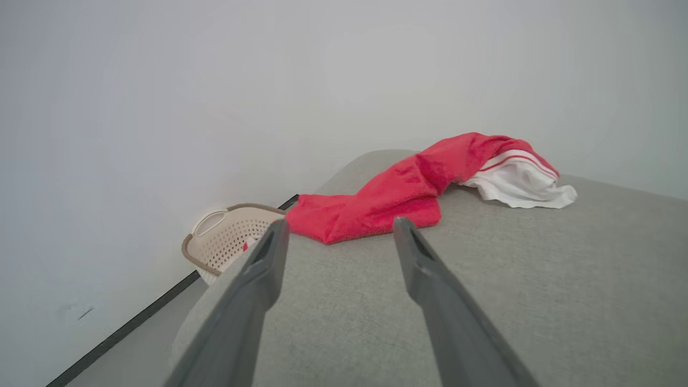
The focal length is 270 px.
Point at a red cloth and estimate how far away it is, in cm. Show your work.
Location: (335, 218)
Edge pixels: (406, 158), (432, 225)
Size in pixels = √((432 − 406)² + (225 − 158)²) = 72 px
Real size ≈ 9.1 cm
Distance = focal length × real size ÷ size in pixels = 270 × 9.1 ÷ 72 = 34.1 cm
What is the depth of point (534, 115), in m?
0.522
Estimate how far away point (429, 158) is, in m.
0.338
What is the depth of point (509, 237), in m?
0.297
